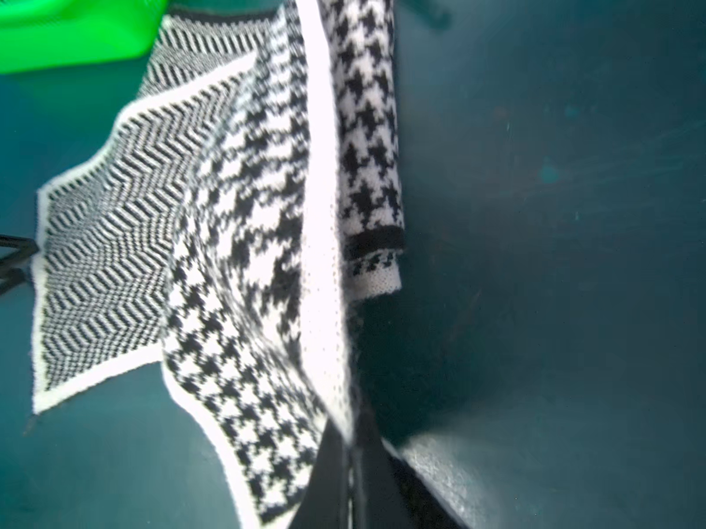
- nearer the camera, pixel column 451, row 463 or pixel column 38, row 472: pixel column 451, row 463
- depth to pixel column 371, row 97 (centimetres): 23
- pixel column 225, row 34 camera range (centimetres): 30
- pixel column 493, row 354 depth from viewpoint (centimetres): 20
- less depth (pixel column 92, row 396 vs pixel column 540, row 330): pixel column 540, row 330
